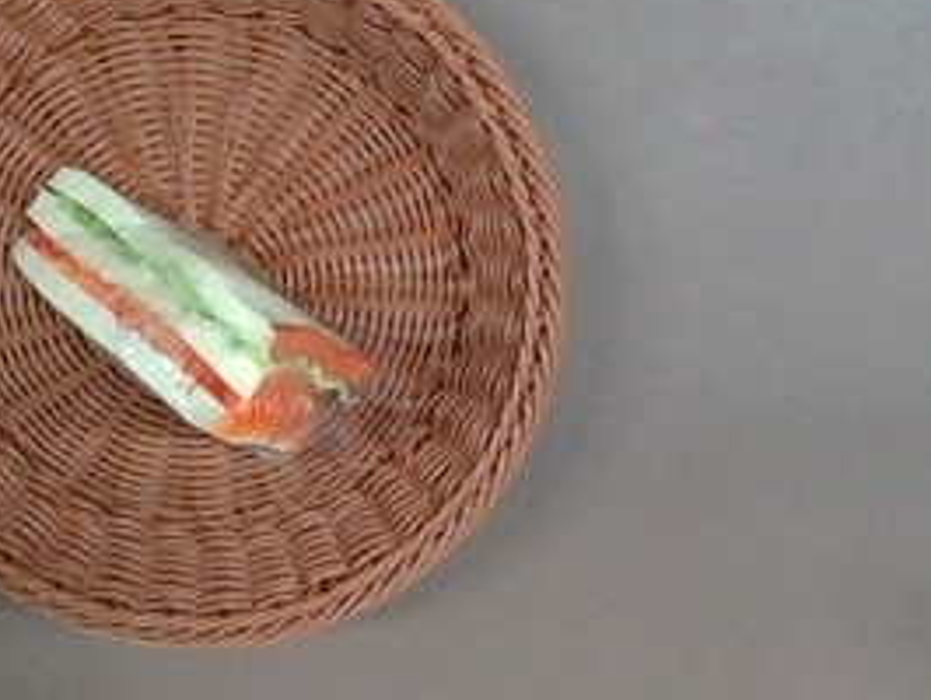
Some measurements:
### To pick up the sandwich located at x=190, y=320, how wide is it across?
6cm

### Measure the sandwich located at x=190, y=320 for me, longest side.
14cm

